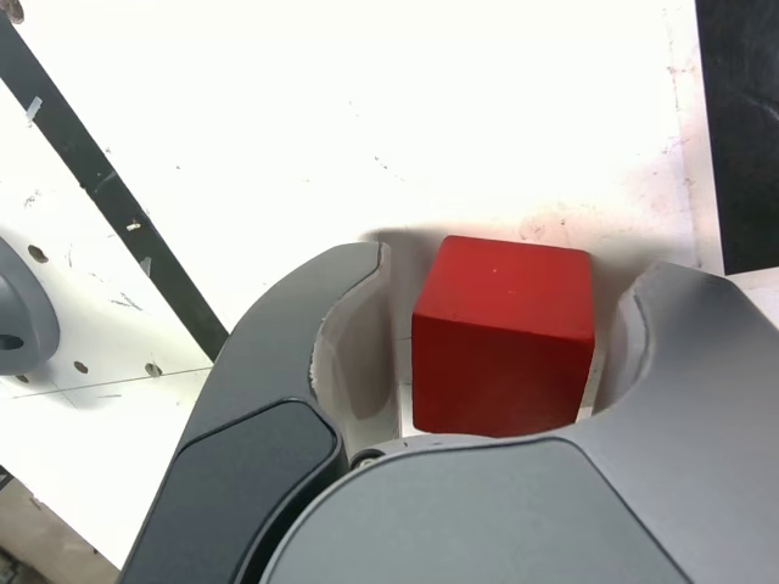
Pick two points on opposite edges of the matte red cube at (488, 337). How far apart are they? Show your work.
Real span ≈ 3.9 cm
Edge pixels: (412, 332), (593, 345)
Span in the image = sqrt((593 - 412)^2 + (345 - 332)^2) = 181 px
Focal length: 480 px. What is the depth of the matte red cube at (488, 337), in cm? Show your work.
Distance = focal length * real span / span in the image = 480 * 3.9 / 181 = 10.3 cm
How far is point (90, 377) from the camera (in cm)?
24.7
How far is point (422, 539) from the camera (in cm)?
5.2
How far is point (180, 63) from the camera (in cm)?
13.4
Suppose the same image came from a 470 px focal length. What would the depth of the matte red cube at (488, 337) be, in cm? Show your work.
Distance = focal length * real span / span in the image = 470 * 3.9 / 181 = 10.1 cm
